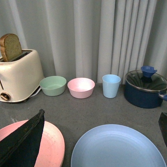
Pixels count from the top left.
Quick sanity check: is the pink plate @ (52, 146) closer than 80 cm to the end effector tips? Return a boolean. true
how far do my fingers have to go to hit the light blue plate @ (117, 147), each way
Give it in centimetres. 7 cm to the right / 27 cm down / 17 cm forward
In the left-right direction, how far is the dark blue lidded pot @ (146, 89) from the fingers, in centimetres? 19 cm to the right
How far ahead, along the approach direction, is the dark blue lidded pot @ (146, 89) from the gripper fingers, in centimetres? 34 cm
